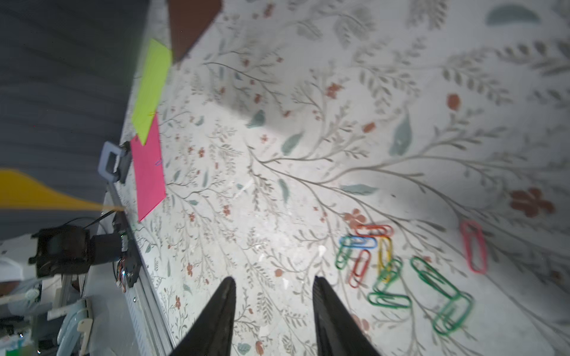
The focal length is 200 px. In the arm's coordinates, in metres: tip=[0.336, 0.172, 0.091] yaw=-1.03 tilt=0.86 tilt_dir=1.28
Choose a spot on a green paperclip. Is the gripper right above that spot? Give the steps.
Green paperclip: at (345, 251)
Spot straight below the gripper: (341, 254)
Gap right in the image ≈ 0.004 m
Gap up in the image ≈ 0.002 m
Image right, in the arm's axes = (cos(yaw), sin(yaw)) = (cos(-1.03), sin(-1.03)) = (0.515, -0.857)
Image up, in the arm's axes = (-sin(yaw), cos(yaw)) = (0.857, 0.515)
Move = gap right * image right + gap up * image up = 0.004 * (0.515, -0.857) + 0.002 * (0.857, 0.515) = (0.004, -0.002) m
Target = tip + move = (0.336, 0.172) + (0.004, -0.002) = (0.340, 0.170) m
Length of the move = sqrt(0.004^2 + (-0.002)^2) = 0.004 m
Lined up (within 0.02 m)? 0.004 < 0.02, so yes
